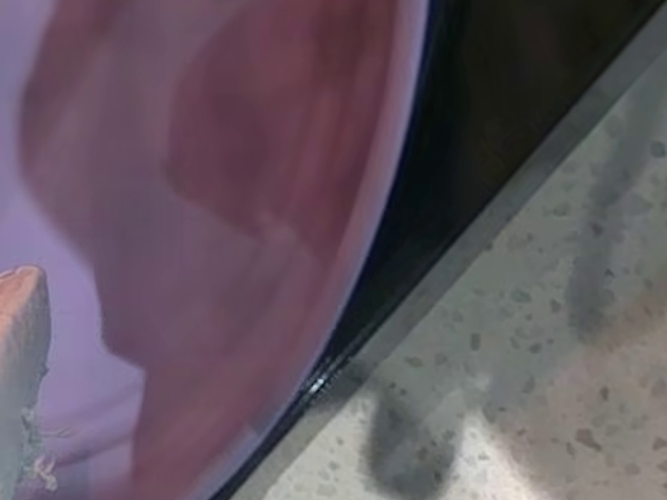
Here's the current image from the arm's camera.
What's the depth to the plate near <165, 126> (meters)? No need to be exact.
0.15 m.
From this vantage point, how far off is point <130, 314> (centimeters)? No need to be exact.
15 cm.
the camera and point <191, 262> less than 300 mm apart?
Yes.
